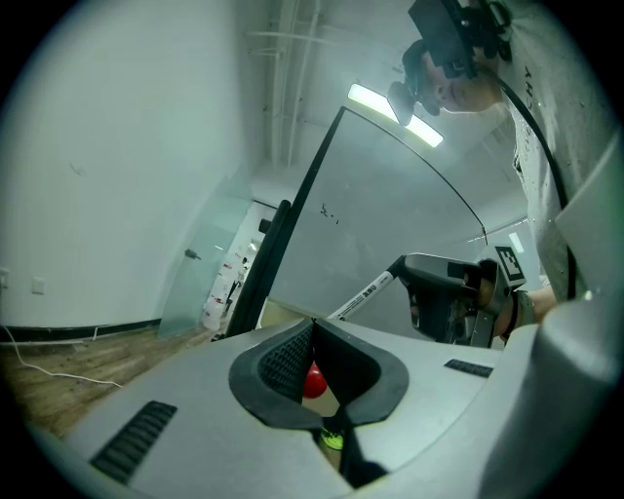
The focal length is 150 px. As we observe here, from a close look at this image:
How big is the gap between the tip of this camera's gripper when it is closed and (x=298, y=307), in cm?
13.0

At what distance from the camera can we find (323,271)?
10.16 inches

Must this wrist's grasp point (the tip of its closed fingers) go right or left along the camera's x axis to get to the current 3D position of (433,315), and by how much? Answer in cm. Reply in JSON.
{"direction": "right", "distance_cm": 14.3}

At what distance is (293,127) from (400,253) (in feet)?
9.05

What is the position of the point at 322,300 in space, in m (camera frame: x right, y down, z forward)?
(0.018, 0.090, 0.244)

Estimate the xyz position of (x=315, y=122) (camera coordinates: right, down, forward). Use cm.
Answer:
(6.6, -221.5, 212.3)

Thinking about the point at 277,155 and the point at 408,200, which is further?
the point at 277,155

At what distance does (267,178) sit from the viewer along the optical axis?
272.3 centimetres

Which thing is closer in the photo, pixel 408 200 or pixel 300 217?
pixel 300 217

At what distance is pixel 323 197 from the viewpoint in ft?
0.99

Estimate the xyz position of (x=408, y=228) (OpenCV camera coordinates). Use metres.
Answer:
(0.276, -0.056, 0.377)

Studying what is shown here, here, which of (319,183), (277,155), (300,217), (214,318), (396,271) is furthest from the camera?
(277,155)

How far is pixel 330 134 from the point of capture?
380mm

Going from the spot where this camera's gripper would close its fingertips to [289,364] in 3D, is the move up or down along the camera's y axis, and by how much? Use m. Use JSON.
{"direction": "down", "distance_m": 0.018}

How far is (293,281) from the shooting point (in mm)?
238

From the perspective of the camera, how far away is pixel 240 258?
8.347 ft

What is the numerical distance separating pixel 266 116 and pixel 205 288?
307.3cm

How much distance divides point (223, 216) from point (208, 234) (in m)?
0.38

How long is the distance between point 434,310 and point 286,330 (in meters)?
0.18

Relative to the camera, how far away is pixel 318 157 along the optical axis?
331 millimetres

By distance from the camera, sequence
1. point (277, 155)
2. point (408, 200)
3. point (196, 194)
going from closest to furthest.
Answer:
point (408, 200)
point (196, 194)
point (277, 155)

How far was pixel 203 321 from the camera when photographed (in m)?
1.96

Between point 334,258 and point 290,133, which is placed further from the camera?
point 290,133

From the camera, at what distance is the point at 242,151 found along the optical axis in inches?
76.20

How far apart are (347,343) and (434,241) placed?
21.01 inches

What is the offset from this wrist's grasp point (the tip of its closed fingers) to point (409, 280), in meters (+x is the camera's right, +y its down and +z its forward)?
(0.117, -0.012, 0.057)

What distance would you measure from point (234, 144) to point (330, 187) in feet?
7.33
